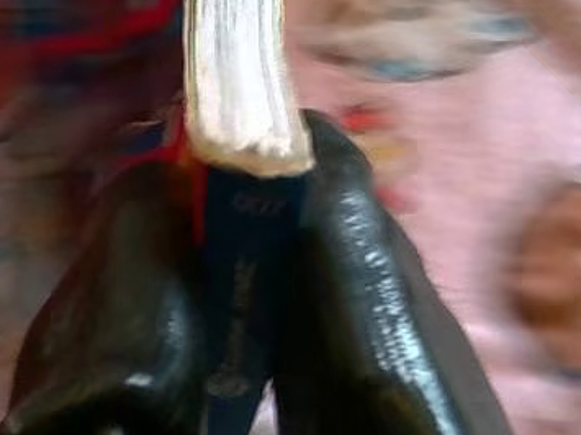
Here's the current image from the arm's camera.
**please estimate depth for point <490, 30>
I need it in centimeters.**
Close to 62.0 centimeters.

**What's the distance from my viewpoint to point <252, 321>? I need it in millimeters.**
Roughly 74 millimeters.

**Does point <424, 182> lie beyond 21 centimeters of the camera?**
Yes.

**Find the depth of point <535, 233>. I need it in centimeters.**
That's 45.9 centimeters.

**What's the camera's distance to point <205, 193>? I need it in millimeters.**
64 millimeters or so.

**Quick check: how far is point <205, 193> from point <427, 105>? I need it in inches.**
About 20.2 inches apart.

